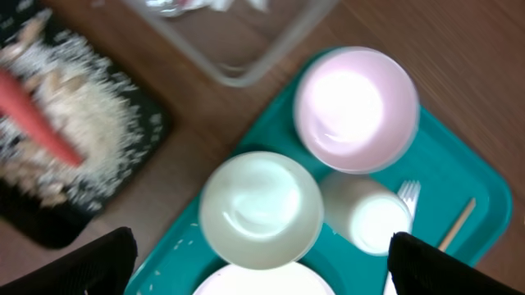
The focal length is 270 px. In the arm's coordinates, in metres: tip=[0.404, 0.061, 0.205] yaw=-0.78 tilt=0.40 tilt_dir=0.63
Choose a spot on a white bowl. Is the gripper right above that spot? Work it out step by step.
White bowl: at (261, 200)
Where the gripper would land: (250, 170)
Error right in the image ≈ 0.013 m
Error up in the image ≈ -0.035 m
Image right, in the arm's axes = (cos(yaw), sin(yaw)) = (cos(-0.78), sin(-0.78)) = (0.711, -0.703)
Image up, in the arm's axes = (-sin(yaw), cos(yaw)) = (0.703, 0.711)
Move = error right · image right + error up · image up = 0.013 · (0.711, -0.703) + (-0.035) · (0.703, 0.711) = (-0.015, -0.034) m
Target = tip + move = (0.404, 0.061) + (-0.015, -0.034) = (0.389, 0.027) m
Length of the move = √((-0.015)² + (-0.034)²) = 0.037 m
Lined up (within 0.02 m)? 0.037 ≥ 0.02, so no
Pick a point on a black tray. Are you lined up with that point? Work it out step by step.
Black tray: at (53, 225)
Where the gripper would land: (250, 170)
Error right in the image ≈ -0.212 m
Error up in the image ≈ -0.062 m
Image right, in the arm's axes = (cos(yaw), sin(yaw)) = (cos(-0.78), sin(-0.78)) = (0.711, -0.703)
Image up, in the arm's axes = (-sin(yaw), cos(yaw)) = (0.703, 0.711)
Move = error right · image right + error up · image up = -0.212 · (0.711, -0.703) + (-0.062) · (0.703, 0.711) = (-0.194, 0.105) m
Target = tip + move = (0.404, 0.061) + (-0.194, 0.105) = (0.210, 0.166) m
Length of the move = √((-0.194)² + 0.105²) = 0.221 m
Lined up (within 0.02 m)? 0.221 ≥ 0.02, so no
